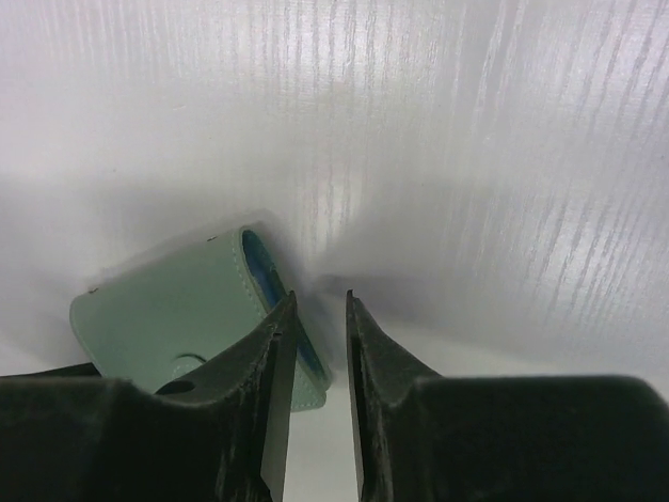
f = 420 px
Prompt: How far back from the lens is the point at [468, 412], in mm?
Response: about 32 millimetres

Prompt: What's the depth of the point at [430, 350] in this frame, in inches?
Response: about 6.3 inches

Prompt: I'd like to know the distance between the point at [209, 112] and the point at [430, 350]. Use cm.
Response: about 12.0 centimetres

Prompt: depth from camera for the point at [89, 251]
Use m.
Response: about 0.196 metres

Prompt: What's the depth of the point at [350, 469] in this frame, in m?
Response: about 0.197 metres

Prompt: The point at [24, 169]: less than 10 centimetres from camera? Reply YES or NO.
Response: NO

